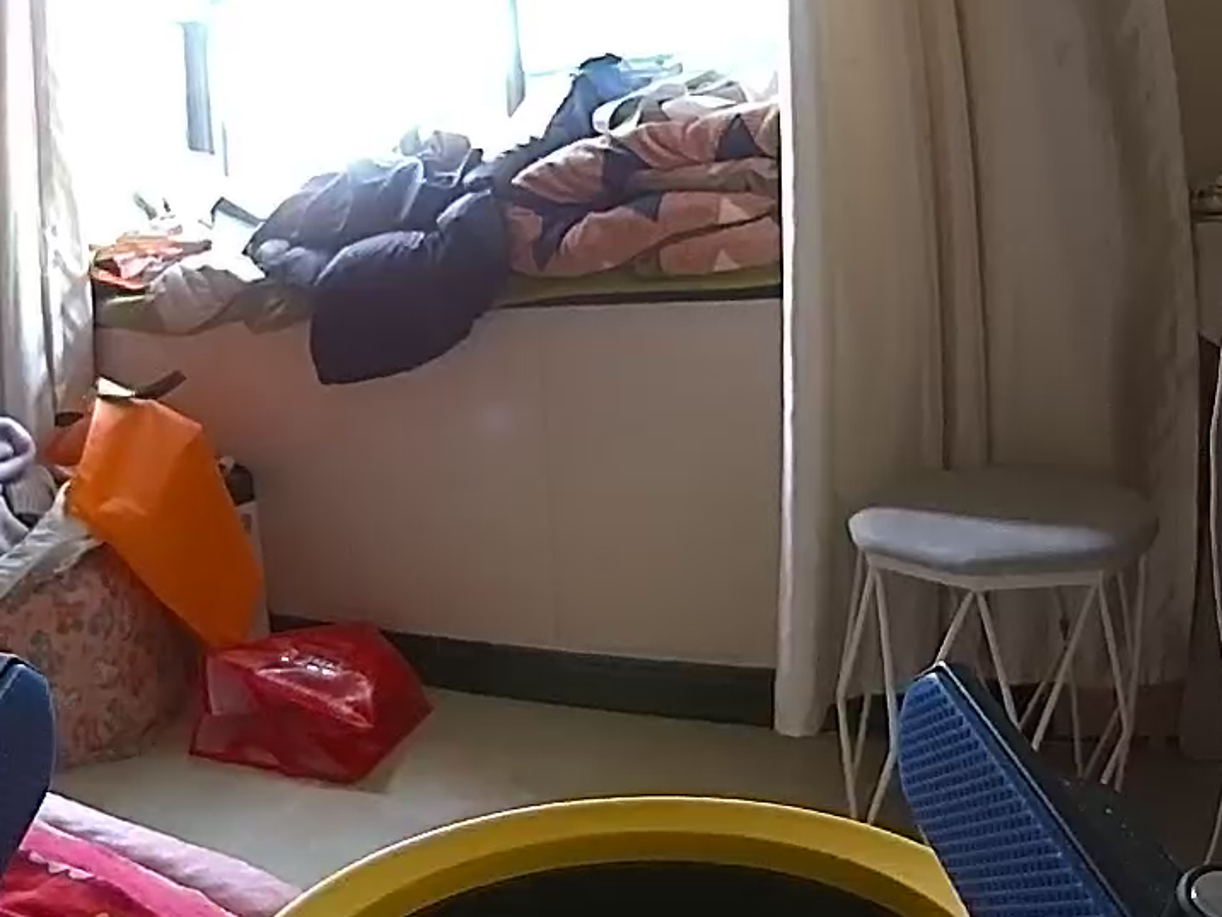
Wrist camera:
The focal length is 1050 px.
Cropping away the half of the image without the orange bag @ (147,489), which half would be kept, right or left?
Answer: Left
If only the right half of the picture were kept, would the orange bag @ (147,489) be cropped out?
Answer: Yes
